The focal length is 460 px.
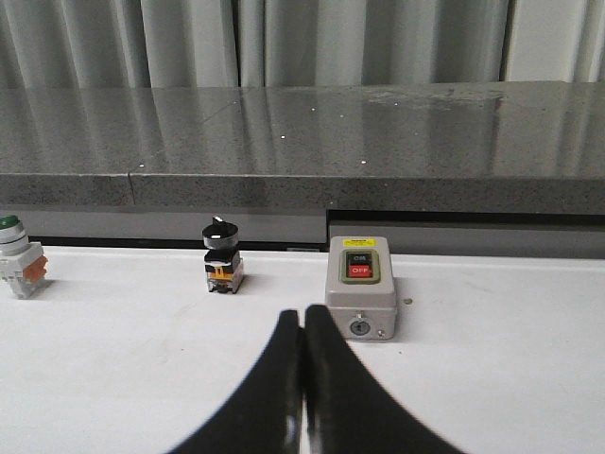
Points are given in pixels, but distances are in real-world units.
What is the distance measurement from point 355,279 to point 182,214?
0.244m

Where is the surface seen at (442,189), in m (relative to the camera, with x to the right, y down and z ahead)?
(0.148, -0.027, 0.482)

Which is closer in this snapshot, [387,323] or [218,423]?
[218,423]

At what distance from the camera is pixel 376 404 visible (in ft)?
0.236

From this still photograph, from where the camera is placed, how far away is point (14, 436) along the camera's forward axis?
320mm

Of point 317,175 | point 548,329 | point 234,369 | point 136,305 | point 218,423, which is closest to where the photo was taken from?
point 218,423

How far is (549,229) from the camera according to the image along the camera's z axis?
1.636 feet

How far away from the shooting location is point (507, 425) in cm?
31.4

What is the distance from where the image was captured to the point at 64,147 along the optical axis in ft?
2.098

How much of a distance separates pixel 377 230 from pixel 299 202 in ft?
0.313

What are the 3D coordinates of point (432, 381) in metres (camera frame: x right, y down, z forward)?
(0.100, 0.124, 0.352)

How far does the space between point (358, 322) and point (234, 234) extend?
14.9cm

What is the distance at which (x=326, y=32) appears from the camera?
3.437 ft

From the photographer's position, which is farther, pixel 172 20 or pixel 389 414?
pixel 172 20

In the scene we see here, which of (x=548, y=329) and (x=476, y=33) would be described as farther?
(x=476, y=33)

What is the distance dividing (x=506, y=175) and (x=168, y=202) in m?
0.364

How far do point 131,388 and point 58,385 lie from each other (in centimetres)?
5.9

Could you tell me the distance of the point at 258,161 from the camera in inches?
21.82

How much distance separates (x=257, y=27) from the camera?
1014 mm

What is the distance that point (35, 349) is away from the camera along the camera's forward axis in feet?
1.318

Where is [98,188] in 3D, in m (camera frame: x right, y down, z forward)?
(-0.227, -0.031, 0.531)

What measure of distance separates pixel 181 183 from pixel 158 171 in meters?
0.034

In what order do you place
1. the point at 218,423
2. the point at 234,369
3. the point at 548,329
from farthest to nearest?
the point at 548,329
the point at 234,369
the point at 218,423
